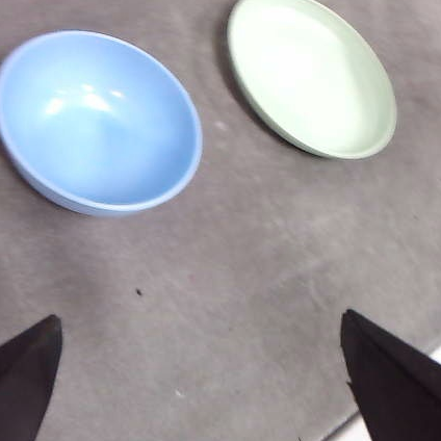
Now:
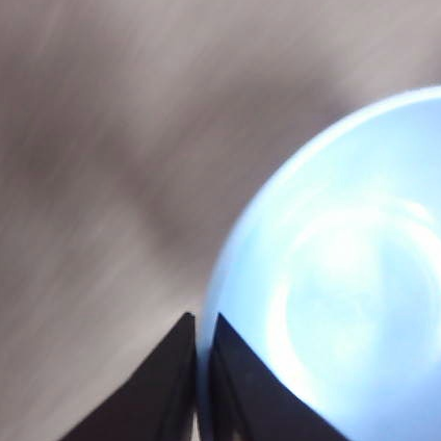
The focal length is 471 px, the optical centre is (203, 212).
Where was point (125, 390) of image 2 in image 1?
on the gripper
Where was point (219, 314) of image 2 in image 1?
on the gripper
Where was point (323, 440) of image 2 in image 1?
on the gripper
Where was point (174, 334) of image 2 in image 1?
on the gripper
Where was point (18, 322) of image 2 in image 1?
out of view
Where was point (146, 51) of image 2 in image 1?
out of view
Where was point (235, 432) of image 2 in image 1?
on the gripper
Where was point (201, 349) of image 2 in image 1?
on the gripper
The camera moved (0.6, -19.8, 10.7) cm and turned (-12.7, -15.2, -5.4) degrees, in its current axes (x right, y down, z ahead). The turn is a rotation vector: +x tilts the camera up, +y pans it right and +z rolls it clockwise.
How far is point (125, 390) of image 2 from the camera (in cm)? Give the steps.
In image 1: it moves with the camera, so can't triangulate
Depth by eye ≈ 8.4 cm
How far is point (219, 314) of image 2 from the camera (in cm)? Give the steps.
In image 1: it moves with the camera, so can't triangulate
Depth by eye ≈ 11.8 cm
